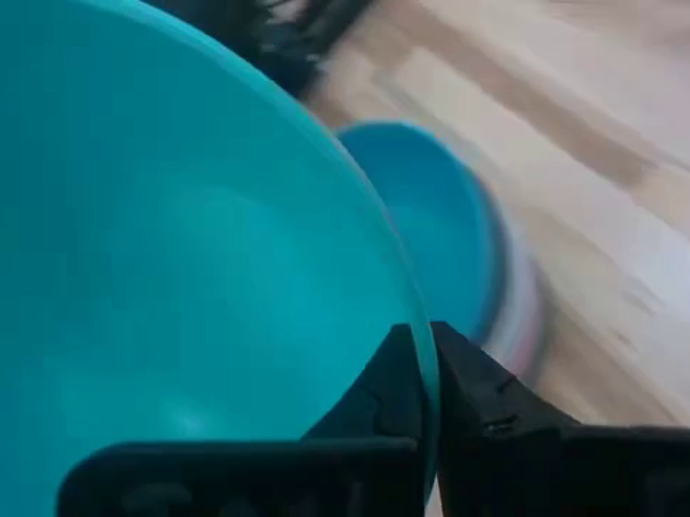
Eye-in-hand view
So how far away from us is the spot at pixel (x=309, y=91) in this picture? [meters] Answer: 0.565
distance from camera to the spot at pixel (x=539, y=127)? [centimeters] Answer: 40.0
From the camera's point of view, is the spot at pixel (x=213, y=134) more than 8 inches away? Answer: No
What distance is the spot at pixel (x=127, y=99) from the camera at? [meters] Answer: 0.109
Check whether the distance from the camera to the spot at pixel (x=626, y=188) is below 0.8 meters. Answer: Yes
